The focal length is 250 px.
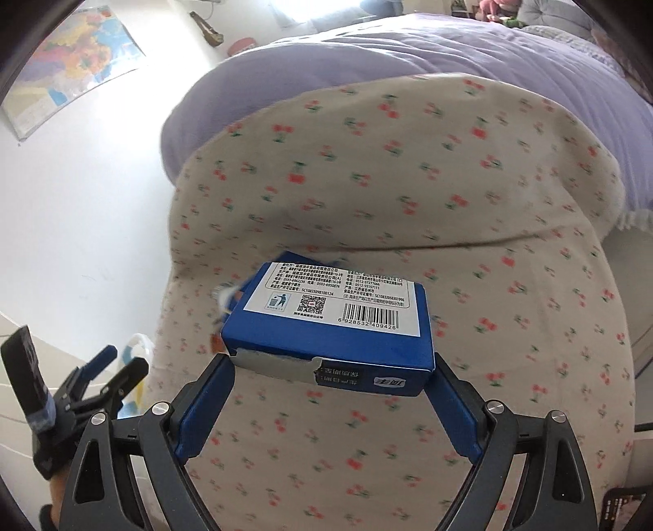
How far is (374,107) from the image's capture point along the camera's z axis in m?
0.14

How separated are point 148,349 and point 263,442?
0.27 m

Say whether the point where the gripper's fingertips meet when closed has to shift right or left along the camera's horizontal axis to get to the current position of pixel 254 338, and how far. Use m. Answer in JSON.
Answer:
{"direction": "left", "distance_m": 0.031}

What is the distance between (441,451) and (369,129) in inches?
9.56

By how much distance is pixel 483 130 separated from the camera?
14.1cm

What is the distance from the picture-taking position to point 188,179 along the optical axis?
0.21 m

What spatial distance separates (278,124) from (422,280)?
0.18 metres

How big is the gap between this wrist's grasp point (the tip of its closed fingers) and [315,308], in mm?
33

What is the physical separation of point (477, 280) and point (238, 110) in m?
0.25

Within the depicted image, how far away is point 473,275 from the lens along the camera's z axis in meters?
0.20

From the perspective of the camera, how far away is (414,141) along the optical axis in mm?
152

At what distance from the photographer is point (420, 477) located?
141mm

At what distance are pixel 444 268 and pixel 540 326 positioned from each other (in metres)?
0.11

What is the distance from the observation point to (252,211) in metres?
0.21

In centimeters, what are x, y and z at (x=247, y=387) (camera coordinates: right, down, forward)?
(-8.2, 10.1, 23.0)

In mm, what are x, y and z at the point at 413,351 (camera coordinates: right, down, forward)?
(34, 26, 95)

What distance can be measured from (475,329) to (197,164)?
0.29m

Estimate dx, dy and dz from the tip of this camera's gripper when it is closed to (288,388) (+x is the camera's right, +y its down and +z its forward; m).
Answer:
(-0.037, 0.056, 0.085)

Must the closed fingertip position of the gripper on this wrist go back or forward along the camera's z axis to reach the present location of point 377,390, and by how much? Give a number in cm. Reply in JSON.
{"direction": "back", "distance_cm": 2.9}

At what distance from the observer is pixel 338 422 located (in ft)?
0.61

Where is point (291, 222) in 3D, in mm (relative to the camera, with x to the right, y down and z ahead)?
(-34, -59, 221)

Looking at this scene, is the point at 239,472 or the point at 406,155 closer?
the point at 406,155

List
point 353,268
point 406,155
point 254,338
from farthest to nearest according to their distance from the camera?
point 353,268 > point 406,155 > point 254,338

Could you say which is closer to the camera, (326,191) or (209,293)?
(326,191)

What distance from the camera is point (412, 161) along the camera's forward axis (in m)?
0.16

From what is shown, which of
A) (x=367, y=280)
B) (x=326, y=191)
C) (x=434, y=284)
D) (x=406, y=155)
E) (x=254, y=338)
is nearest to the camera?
(x=254, y=338)
